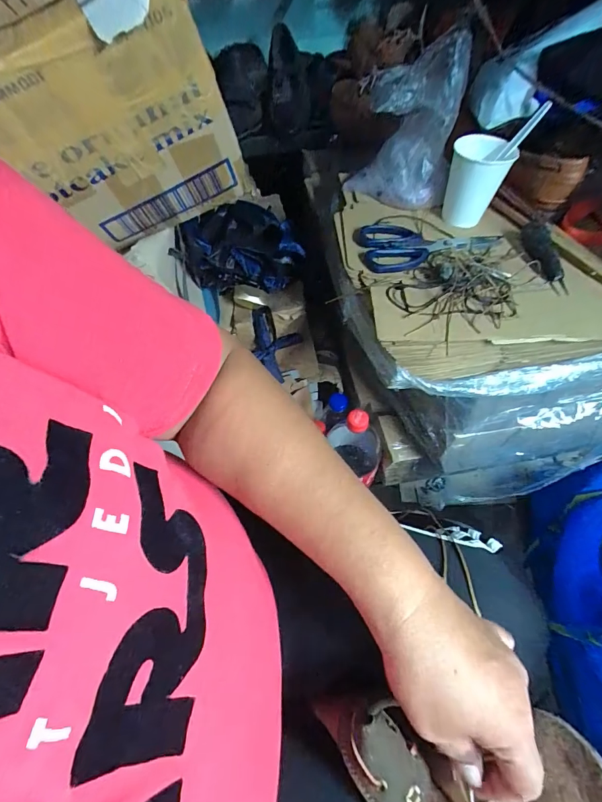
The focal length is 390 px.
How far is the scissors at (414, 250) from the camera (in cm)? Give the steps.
Opposite edges: (353, 237), (501, 237)
Physical size parallel to the image plane ≈ 18.3 cm
Size in the image = 501 - 353 = 148 px
Depth = focal length * physical size / size in the image = 390 * 18.3 / 148 = 48.2 cm
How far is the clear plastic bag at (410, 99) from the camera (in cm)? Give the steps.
Opposite edges: (456, 25), (415, 209)
Physical size parallel to the image plane ≈ 24.1 cm
Size in the image = sqrt((456 - 415)^2 + (209 - 25)^2) = 189 px
Depth = focal length * physical size / size in the image = 390 * 24.1 / 189 = 49.7 cm
